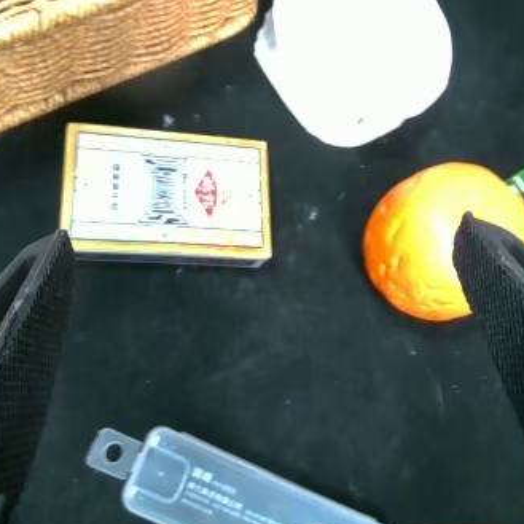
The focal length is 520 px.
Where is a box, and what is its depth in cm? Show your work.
Position in the image: (166, 195)
Edge pixels: (62, 190), (270, 199)
Apparent size = sqrt((270 - 62)**2 + (199 - 190)**2) = 208 px
Actual size ~ 9.7 cm
Depth = focal length * actual size / apparent size = 520 * 9.7 / 208 = 24.2 cm
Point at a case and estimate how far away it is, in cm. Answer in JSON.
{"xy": [233, 491], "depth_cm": 21.5}
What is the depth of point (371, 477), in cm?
24.1
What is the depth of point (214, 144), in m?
0.251
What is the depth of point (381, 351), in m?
0.259
